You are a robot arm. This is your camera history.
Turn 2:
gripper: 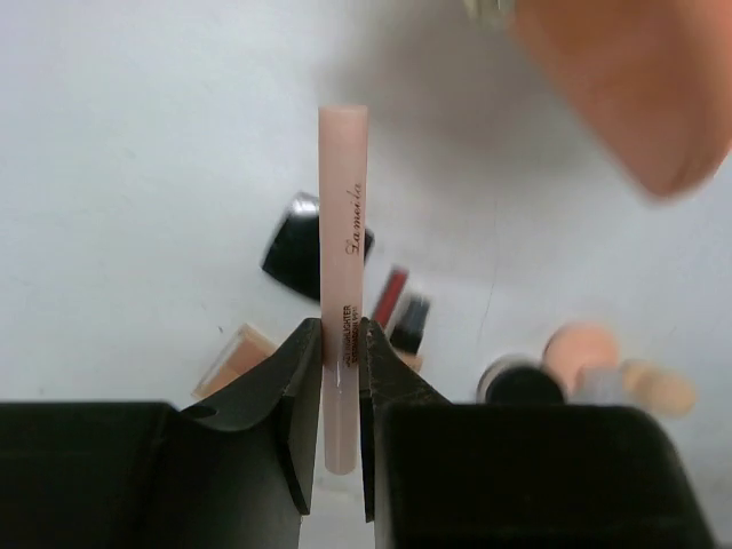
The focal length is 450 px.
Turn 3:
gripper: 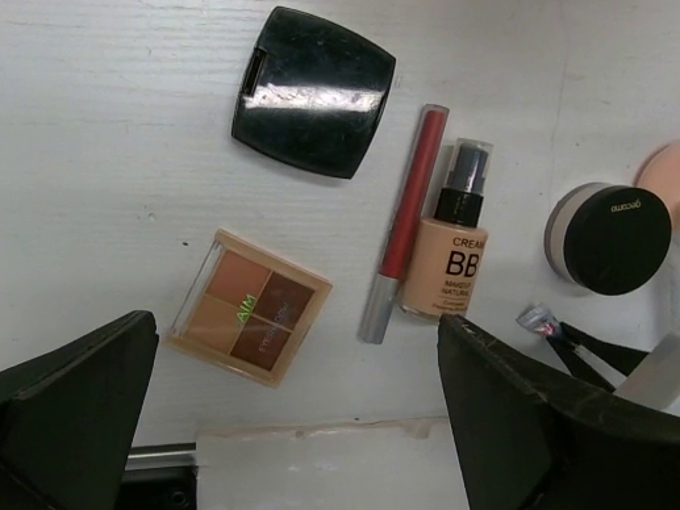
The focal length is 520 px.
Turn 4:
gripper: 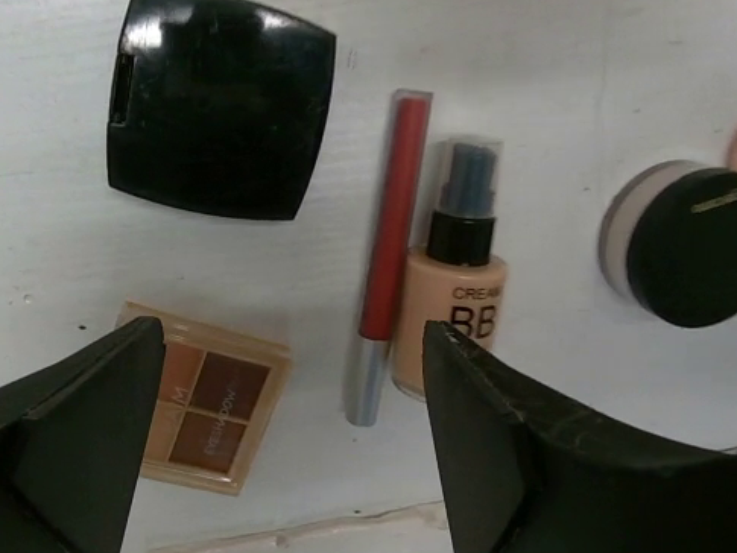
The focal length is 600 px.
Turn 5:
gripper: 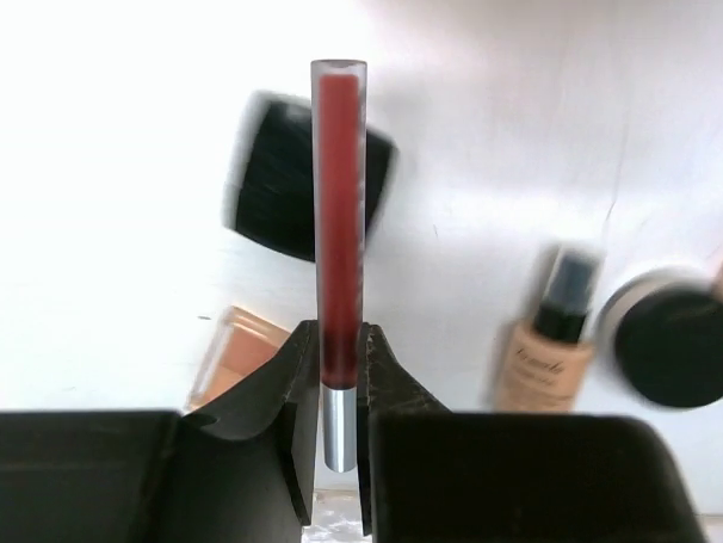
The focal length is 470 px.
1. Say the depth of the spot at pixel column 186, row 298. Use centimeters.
24.8
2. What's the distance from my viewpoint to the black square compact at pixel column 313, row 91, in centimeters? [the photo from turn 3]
24.1
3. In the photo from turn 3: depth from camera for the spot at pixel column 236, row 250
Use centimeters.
26.8
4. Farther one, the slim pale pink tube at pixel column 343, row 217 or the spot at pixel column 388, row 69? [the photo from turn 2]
spot at pixel column 388, row 69
